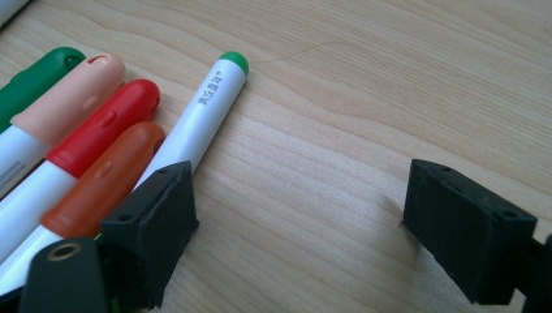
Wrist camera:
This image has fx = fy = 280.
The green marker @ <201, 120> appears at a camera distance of 107 mm.
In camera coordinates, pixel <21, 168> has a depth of 102 mm.
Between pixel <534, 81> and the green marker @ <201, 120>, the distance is 158 mm.
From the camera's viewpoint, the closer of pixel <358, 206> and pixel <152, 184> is pixel <152, 184>.
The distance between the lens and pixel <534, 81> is 136 mm.
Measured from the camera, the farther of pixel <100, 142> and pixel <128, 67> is pixel <128, 67>.
